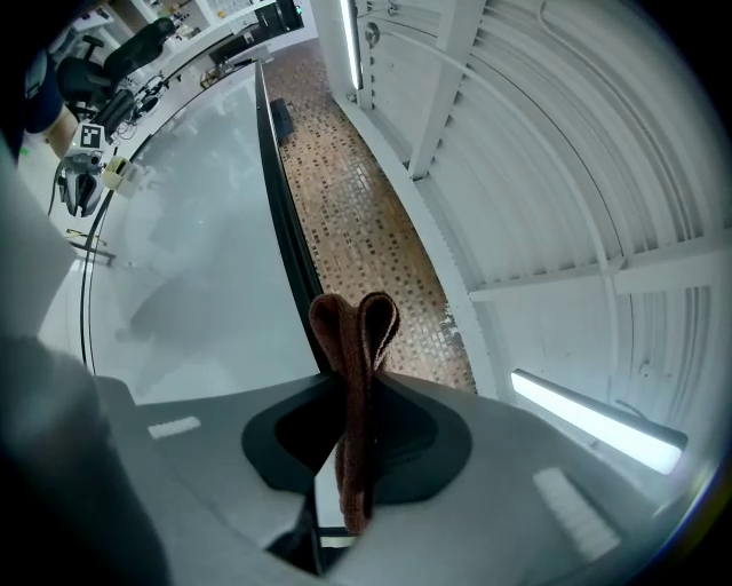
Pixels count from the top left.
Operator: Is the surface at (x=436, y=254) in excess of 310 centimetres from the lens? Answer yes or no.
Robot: no
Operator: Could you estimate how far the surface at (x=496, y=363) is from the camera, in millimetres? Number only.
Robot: 1352
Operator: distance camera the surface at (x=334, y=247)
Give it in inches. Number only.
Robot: 61.5
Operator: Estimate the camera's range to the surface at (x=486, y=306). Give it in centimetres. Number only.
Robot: 143.7
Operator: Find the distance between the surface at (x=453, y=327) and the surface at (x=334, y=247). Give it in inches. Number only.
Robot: 52.4
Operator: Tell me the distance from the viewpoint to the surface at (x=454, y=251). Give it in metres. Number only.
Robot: 1.504
